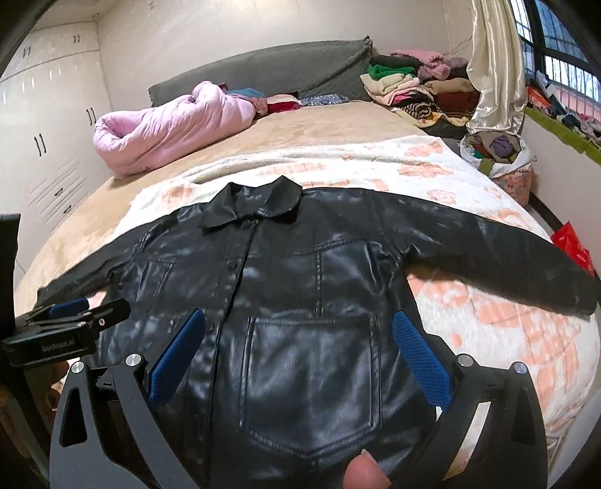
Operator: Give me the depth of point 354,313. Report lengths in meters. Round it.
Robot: 0.23 m
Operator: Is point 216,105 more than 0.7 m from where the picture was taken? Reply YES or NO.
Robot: YES
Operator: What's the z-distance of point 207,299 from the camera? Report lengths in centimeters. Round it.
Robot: 28 cm
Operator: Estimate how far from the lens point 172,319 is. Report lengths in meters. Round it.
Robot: 0.25 m
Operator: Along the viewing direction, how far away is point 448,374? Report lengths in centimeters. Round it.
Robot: 6 cm
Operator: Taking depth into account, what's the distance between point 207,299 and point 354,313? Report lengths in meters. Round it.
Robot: 0.18 m
